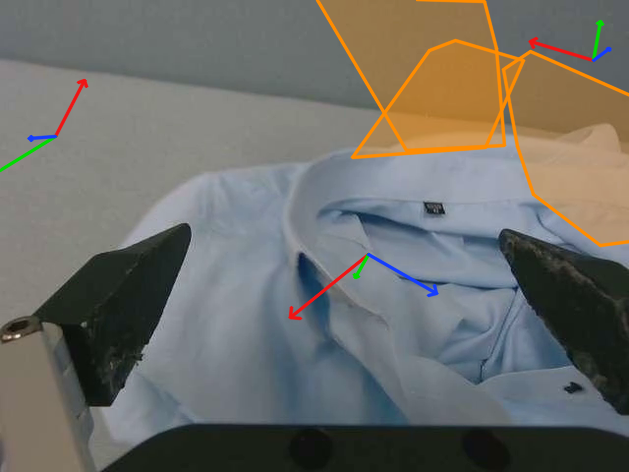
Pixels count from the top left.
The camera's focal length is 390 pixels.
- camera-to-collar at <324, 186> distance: 258 mm.
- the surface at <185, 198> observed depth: 233 mm.
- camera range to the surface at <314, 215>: 255 mm.
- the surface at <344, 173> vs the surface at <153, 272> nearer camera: The surface at <153, 272>.
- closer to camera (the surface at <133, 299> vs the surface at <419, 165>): The surface at <133, 299>.
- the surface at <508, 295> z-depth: 249 mm.
